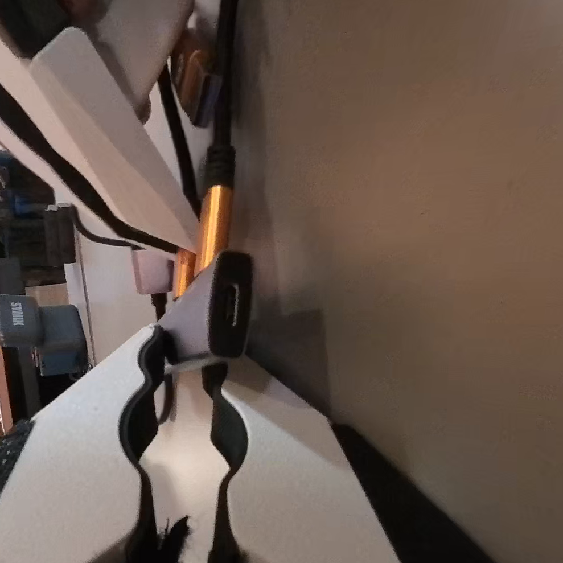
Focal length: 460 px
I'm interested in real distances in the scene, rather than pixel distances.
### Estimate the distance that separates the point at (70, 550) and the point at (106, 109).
0.100 meters.

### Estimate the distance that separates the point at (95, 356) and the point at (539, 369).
0.405 meters.

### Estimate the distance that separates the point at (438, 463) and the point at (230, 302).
0.048 meters.

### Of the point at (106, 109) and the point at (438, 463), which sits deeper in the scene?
The point at (106, 109).

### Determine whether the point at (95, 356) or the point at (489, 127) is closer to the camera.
The point at (489, 127).

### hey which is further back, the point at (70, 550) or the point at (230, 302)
The point at (230, 302).

